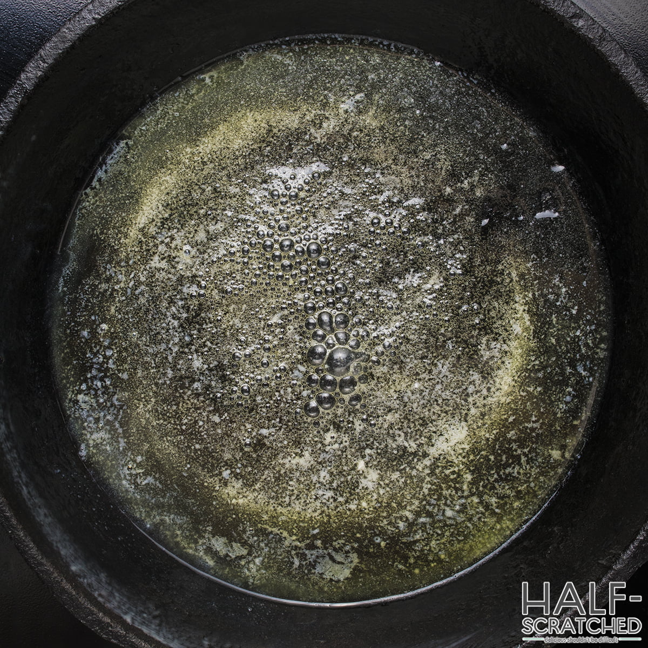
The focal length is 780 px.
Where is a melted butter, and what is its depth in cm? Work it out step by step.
Position in the image: (328, 321)
Opposite edges: (317, 597), (344, 41)
Apparent size = √((344 - 317)² + (597 - 41)²) = 557 px
Real size ≈ 20.0 cm
Depth = focal length · real size / apparent size = 780 · 20.0 / 557 = 28.0 cm
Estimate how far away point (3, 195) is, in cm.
25.3
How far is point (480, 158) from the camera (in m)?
0.281
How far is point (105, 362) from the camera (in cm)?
28.1
